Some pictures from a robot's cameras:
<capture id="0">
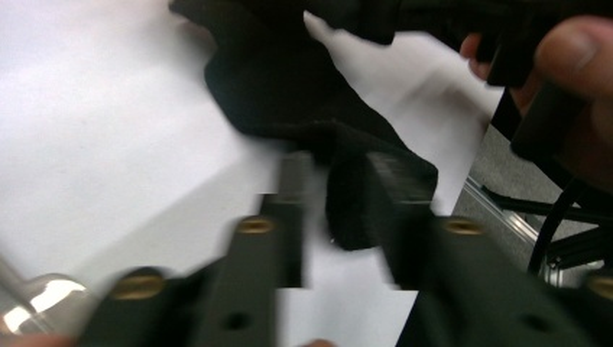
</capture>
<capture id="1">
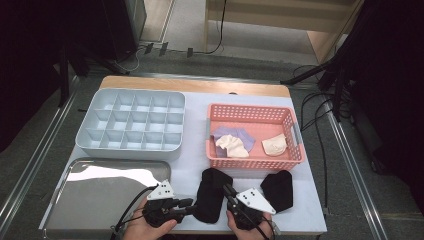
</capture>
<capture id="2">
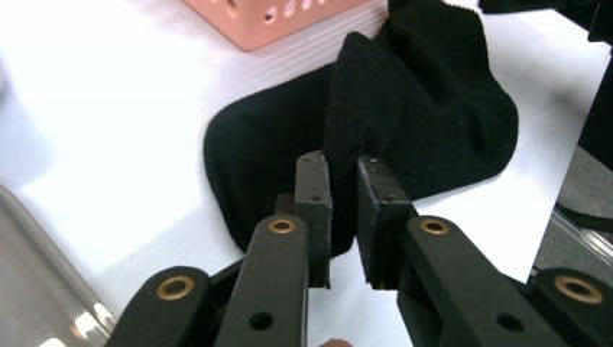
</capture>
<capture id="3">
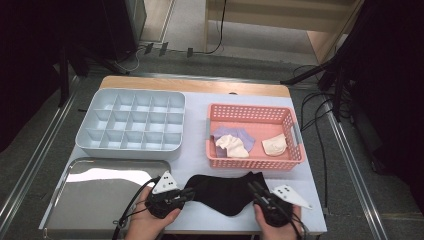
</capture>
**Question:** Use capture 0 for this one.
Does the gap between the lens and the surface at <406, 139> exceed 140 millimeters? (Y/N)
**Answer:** Y

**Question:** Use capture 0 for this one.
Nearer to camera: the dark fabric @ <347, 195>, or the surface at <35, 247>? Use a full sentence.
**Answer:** From the camera's viewpoint, the closer of the dark fabric @ <347, 195> and the surface at <35, 247> is the surface at <35, 247>.

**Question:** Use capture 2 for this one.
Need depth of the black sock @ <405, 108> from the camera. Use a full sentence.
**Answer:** By my estimate, the black sock @ <405, 108> is 163 millimeters from the camera.

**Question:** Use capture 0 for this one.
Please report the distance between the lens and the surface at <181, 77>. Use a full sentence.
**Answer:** The camera sees the surface at <181, 77> at a depth of 144 millimeters.

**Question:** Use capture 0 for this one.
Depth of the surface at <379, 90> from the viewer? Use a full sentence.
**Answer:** The depth of the surface at <379, 90> is 197 millimeters.

